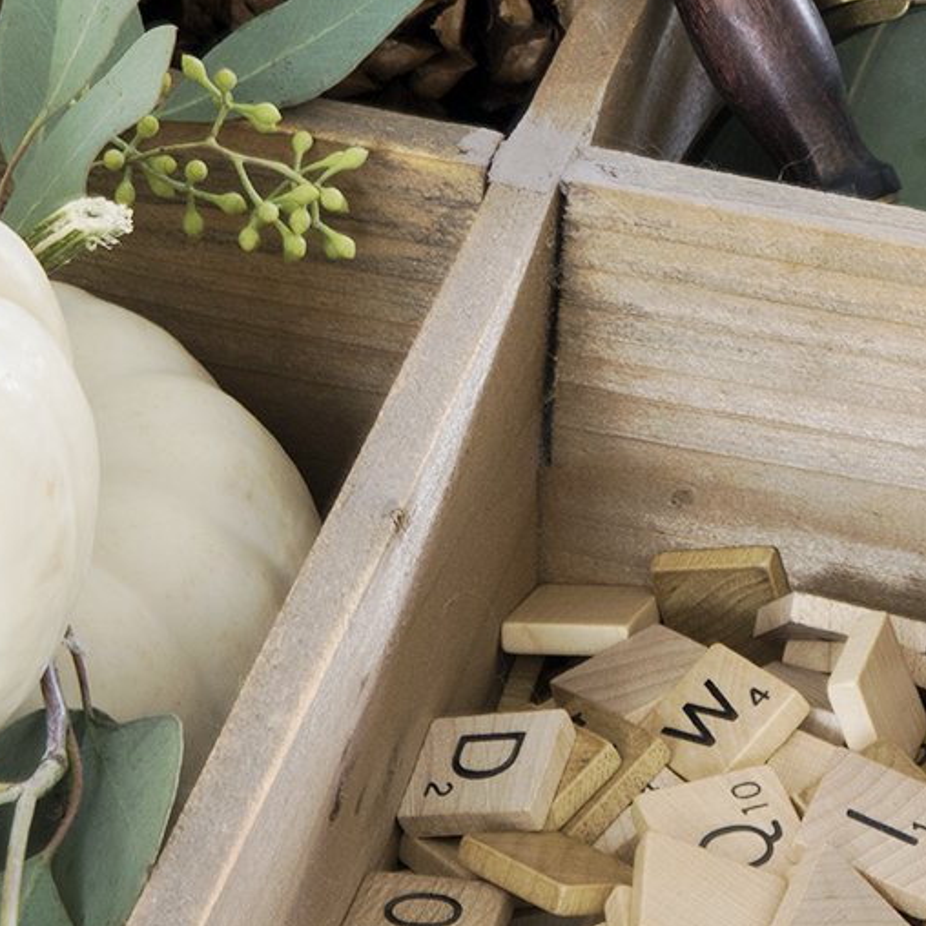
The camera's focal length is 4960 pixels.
From where the picture was taken, the small white pumpkin at pixel (177, 525) is about 0.654 metres away.
